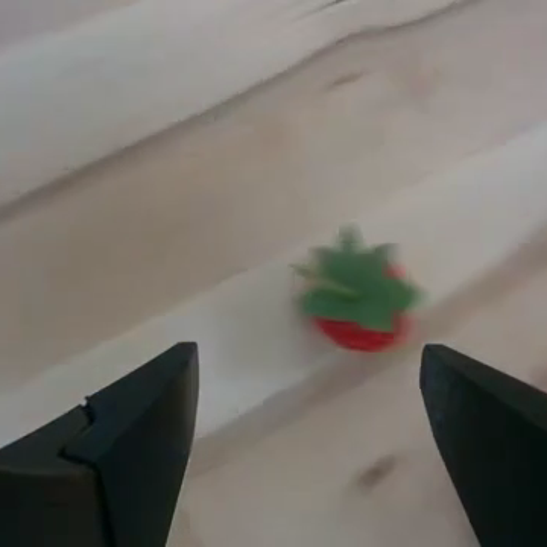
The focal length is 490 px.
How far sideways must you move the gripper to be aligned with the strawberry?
Right: 17mm.
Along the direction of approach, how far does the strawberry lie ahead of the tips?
40mm.
